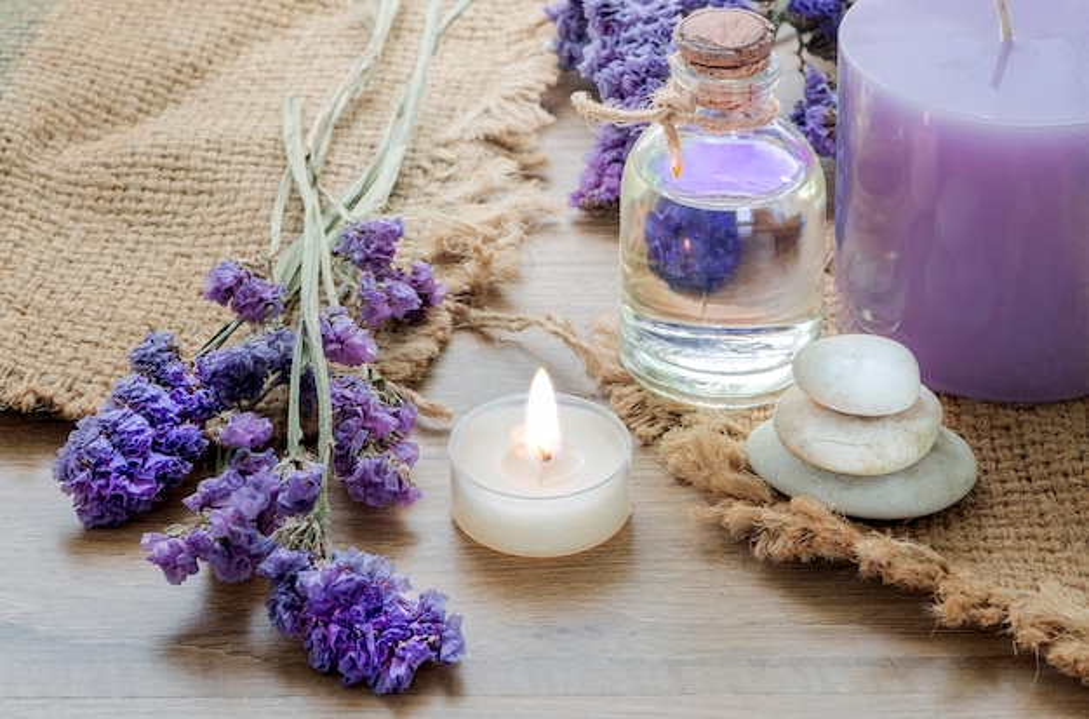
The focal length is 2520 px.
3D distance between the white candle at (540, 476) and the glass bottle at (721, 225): 76 millimetres.
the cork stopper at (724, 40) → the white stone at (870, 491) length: 103 millimetres.
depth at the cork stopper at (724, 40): 551 millimetres.
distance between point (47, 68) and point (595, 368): 205 millimetres.
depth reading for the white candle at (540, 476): 549 millimetres.
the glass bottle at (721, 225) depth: 579 millimetres.
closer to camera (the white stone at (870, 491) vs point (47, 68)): The white stone at (870, 491).
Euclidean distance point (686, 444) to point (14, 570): 151 millimetres.
